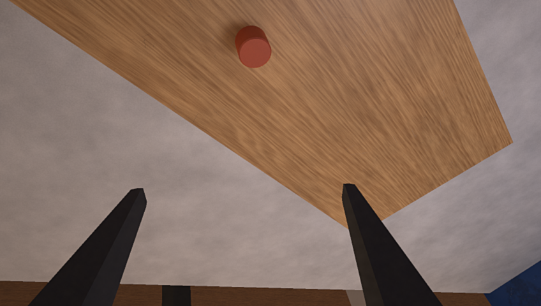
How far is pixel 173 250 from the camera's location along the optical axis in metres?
0.426

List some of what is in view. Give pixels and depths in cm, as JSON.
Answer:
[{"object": "cylinder", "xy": [252, 46], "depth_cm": 24.5}]

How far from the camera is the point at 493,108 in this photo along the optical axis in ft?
1.208

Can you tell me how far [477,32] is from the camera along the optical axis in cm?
30.1

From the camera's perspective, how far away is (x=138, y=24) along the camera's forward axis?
9.44 inches

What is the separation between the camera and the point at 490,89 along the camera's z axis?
0.349m

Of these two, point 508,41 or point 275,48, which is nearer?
point 275,48

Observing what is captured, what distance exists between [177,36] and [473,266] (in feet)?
2.165

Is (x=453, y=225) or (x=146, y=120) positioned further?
(x=453, y=225)

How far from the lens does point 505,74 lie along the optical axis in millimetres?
340

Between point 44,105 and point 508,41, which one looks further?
point 508,41

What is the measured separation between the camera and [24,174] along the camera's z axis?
1.002ft

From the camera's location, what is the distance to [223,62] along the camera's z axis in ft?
0.891

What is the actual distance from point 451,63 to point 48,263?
462 mm

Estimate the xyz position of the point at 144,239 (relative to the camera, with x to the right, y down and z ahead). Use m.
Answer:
(-0.142, 0.097, 0.400)

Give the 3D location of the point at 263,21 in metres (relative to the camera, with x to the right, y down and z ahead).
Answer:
(-0.005, -0.094, 0.256)

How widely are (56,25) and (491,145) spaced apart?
0.439m

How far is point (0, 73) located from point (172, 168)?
14.8cm
